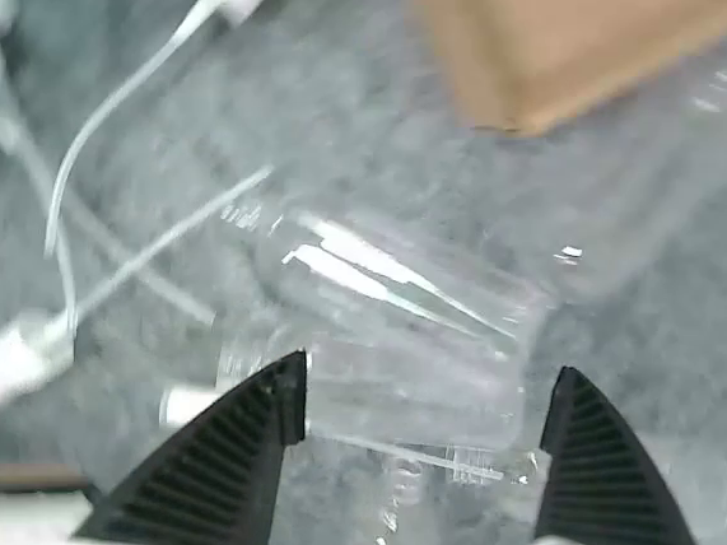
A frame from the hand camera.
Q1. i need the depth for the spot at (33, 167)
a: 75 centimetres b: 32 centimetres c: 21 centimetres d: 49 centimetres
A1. c

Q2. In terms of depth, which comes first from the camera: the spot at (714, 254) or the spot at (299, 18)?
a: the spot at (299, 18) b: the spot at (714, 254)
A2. a

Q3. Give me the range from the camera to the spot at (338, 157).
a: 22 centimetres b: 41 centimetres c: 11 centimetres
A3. a

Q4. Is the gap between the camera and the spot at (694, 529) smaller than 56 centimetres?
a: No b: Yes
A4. b

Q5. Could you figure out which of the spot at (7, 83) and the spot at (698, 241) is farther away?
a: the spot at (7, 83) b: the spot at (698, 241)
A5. b

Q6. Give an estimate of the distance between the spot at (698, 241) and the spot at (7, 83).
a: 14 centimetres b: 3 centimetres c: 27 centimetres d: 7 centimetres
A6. c

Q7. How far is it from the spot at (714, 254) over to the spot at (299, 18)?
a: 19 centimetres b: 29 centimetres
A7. a

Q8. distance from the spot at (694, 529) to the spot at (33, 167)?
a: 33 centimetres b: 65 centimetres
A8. a

